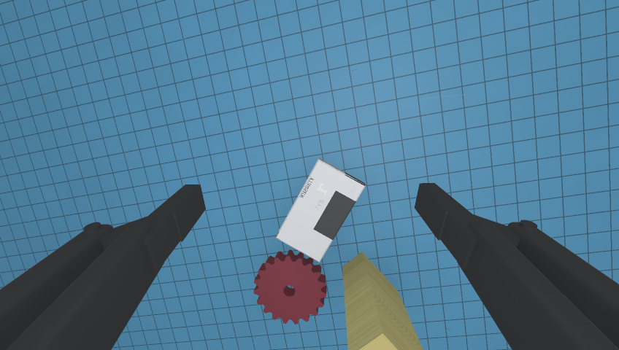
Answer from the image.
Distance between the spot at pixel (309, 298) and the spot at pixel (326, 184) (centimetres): 8 cm
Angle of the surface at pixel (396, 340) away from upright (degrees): 0 deg
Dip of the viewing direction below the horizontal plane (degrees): 80 deg
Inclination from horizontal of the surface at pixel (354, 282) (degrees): 90 deg
